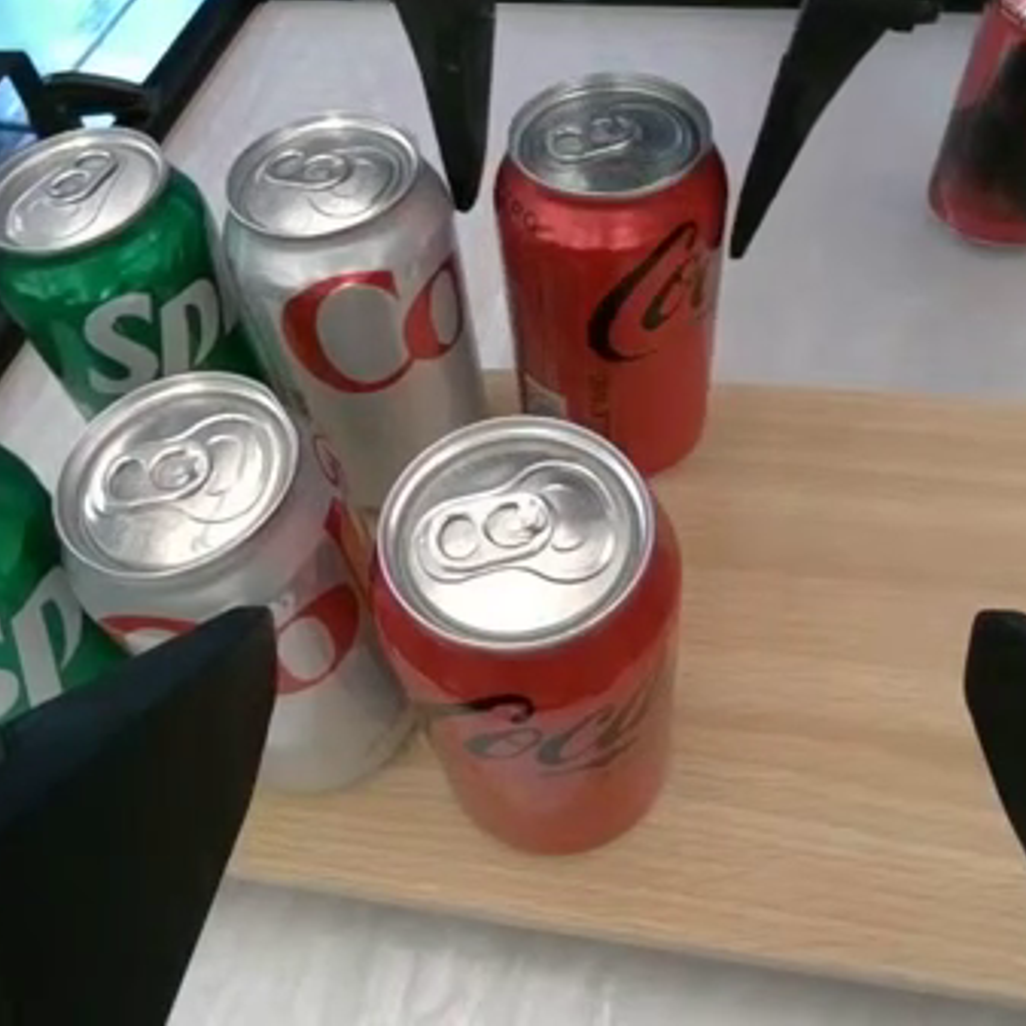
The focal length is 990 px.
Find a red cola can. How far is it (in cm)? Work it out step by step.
Location: (531, 564)
Endpoints: (382, 634), (674, 634)
Span in pixels = 674 - 382 = 292 px
Actual span ≈ 5.7 cm
Distance = focal length · actual span / span in pixels = 990 · 5.7 / 292 = 19.3 cm
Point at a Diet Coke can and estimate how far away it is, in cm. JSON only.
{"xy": [205, 525], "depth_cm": 20.5}
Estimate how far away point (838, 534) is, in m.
0.326
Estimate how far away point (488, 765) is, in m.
0.218
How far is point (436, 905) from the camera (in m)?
0.273
